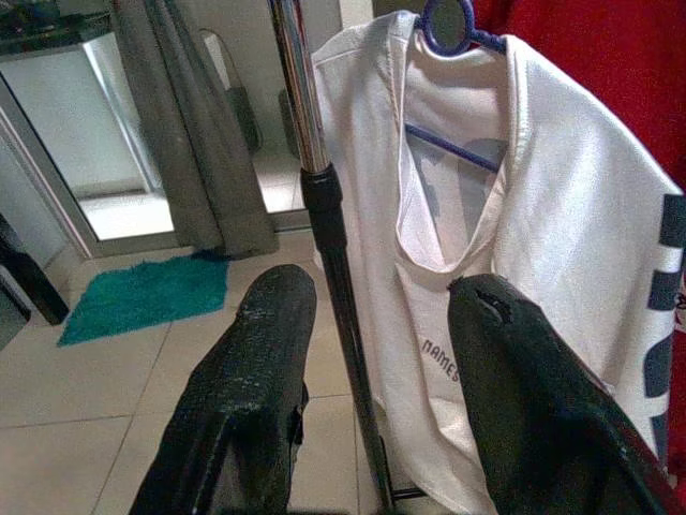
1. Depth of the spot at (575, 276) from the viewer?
Approximately 29.9 cm
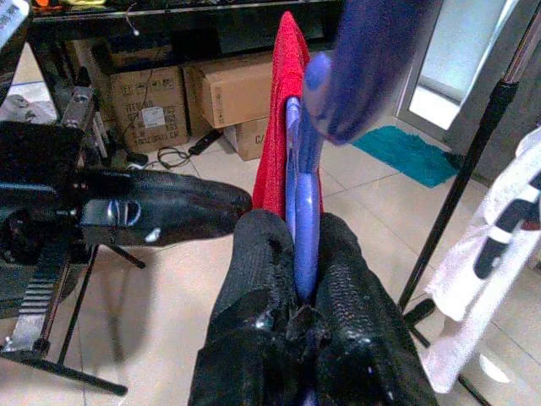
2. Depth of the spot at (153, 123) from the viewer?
Approximately 149.6 cm
